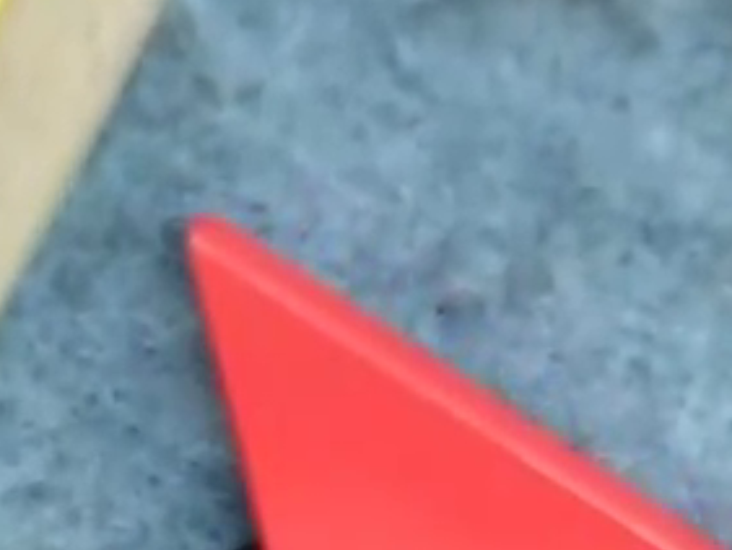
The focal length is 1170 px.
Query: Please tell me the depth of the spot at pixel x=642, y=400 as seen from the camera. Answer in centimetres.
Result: around 10.7 cm
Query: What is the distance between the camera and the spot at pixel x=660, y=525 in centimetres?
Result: around 10.2 cm
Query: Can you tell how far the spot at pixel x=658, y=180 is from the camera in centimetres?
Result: around 10.1 cm
